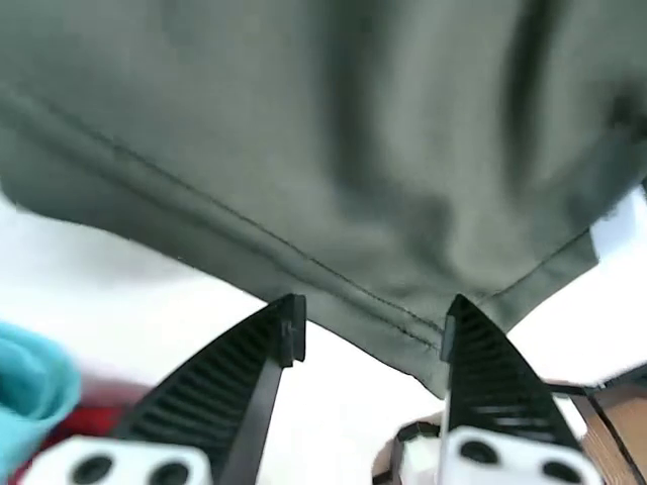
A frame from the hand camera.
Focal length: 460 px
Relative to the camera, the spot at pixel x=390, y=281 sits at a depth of 15.8 centimetres.
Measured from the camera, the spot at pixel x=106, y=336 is 14.4 centimetres away.
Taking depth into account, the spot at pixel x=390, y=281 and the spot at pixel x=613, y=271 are 10.3 centimetres apart.
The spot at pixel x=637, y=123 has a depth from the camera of 13.4 centimetres.
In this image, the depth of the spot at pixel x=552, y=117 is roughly 12.9 centimetres.
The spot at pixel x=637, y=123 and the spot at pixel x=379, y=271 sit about 8.8 centimetres from each other.
